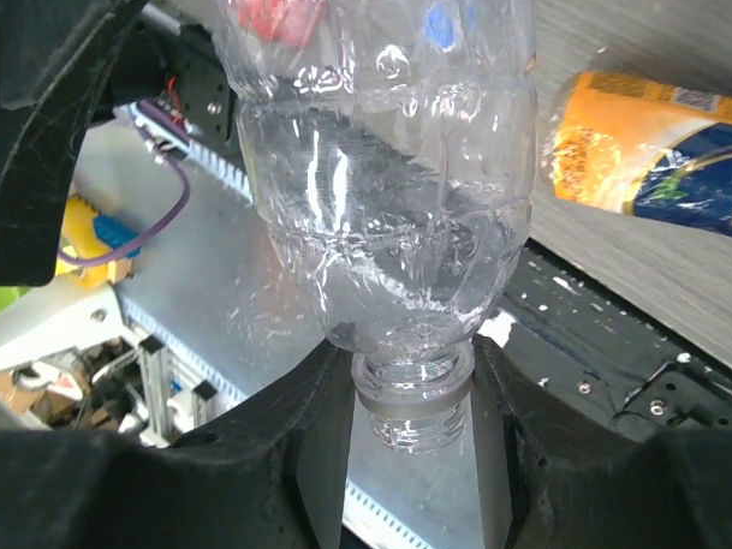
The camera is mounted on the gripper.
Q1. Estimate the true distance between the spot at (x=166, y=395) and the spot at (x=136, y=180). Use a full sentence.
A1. The spot at (x=136, y=180) lies at a distance from the spot at (x=166, y=395) of about 42.4 centimeters.

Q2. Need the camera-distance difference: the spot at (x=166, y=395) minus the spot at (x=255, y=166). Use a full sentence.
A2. From the camera, the spot at (x=166, y=395) is more distant than the spot at (x=255, y=166) by 80.6 centimeters.

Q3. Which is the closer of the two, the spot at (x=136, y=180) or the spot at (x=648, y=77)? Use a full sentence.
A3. Of the spot at (x=648, y=77) and the spot at (x=136, y=180), the one nearer the lens is the spot at (x=648, y=77).

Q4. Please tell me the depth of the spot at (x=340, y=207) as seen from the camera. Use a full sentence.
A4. Seen from the camera, the spot at (x=340, y=207) lies at a depth of 10.0 centimeters.

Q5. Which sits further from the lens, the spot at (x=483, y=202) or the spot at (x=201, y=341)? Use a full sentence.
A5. As for the spot at (x=201, y=341) and the spot at (x=483, y=202), the farther away is the spot at (x=201, y=341).

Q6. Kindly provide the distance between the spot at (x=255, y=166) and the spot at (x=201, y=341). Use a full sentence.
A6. The real-world distance between the spot at (x=255, y=166) and the spot at (x=201, y=341) is approximately 68.3 centimeters.

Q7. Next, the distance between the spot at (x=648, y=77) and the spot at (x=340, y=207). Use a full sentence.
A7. A straight line from the spot at (x=648, y=77) to the spot at (x=340, y=207) would be 24.9 centimeters long.

